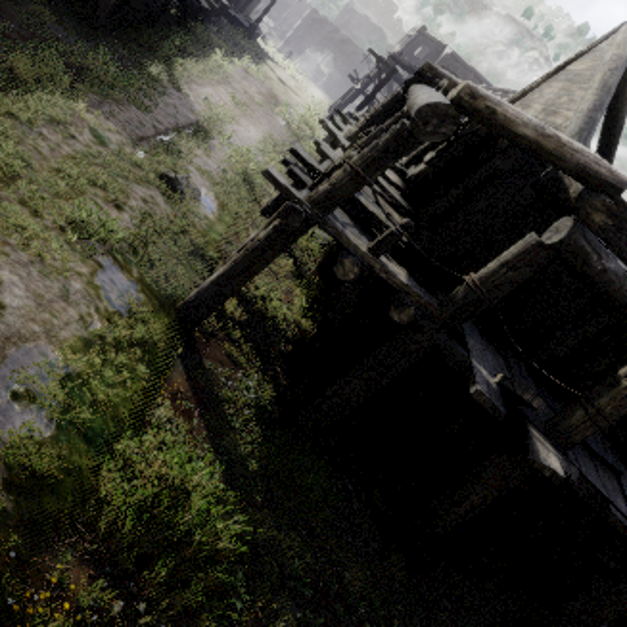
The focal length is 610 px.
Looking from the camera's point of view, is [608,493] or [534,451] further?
[608,493]

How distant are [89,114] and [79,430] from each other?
7.85 m

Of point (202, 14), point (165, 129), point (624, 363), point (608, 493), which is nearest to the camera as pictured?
point (608, 493)

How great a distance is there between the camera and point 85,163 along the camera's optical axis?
10.3 m

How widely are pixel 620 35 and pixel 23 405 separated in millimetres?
13388

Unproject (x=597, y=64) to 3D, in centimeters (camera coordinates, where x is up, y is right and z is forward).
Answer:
(529, 597, 1261)

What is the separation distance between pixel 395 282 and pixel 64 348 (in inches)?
172

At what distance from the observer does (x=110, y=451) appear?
6604 millimetres

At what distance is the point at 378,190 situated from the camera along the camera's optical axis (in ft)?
41.5

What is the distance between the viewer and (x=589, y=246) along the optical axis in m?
8.20

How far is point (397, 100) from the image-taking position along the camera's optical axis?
14011 mm

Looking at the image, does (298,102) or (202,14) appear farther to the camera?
(298,102)

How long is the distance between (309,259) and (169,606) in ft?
33.7

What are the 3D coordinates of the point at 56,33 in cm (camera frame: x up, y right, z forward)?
(705, -649, 1403)

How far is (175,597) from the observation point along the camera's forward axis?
6274 millimetres

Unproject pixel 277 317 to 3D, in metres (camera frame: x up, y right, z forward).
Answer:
(0.02, -0.75, 12.29)

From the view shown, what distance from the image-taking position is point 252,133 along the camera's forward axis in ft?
64.2

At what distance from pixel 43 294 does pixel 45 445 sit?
2.13 meters

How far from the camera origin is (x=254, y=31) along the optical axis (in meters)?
35.2

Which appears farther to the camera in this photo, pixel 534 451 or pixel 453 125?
pixel 534 451

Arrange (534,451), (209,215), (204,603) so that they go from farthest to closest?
(209,215) → (534,451) → (204,603)

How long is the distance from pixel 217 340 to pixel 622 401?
583cm

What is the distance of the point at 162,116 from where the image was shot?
48.8 feet
